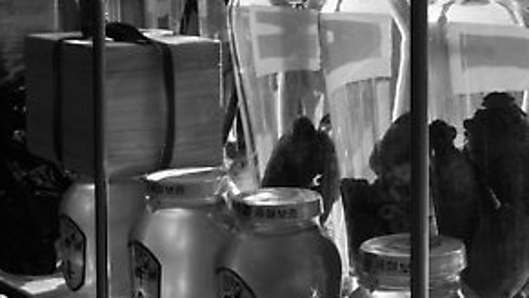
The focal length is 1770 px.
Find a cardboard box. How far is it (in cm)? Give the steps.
Pixel: (124, 102)
Edges: (26, 97), (222, 111)
Size in pixels = √((222 - 26)² + (111 - 97)²) = 196 px
Actual size ≈ 24.6 cm
Depth = focal length × actual size / size in pixels = 1770 × 24.6 / 196 = 222.2 cm
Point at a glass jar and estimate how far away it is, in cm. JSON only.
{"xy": [502, 120], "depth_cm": 180.1}
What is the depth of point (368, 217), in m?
1.91
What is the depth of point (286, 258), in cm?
187.1
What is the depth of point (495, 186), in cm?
180.7
